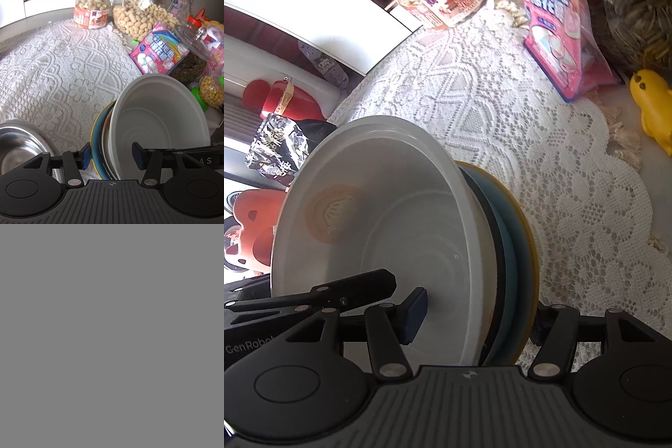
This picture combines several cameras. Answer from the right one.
Q1. which one closer to camera, the surface at (373, 59) or the surface at (424, 271)?
A1. the surface at (424, 271)

Q2. which one closer to camera, the surface at (531, 129) or the surface at (441, 270)?
A2. the surface at (441, 270)

Q3. which one closer to camera, the surface at (524, 407) or the surface at (360, 42)?
A3. the surface at (524, 407)

Q4. The surface at (670, 226) is how far from the camera (centimeters)?
A4. 12.8 cm

Q5. how far apart the surface at (424, 271) and the surface at (531, 129)
Measure in centimeters.
A5. 15.6 cm

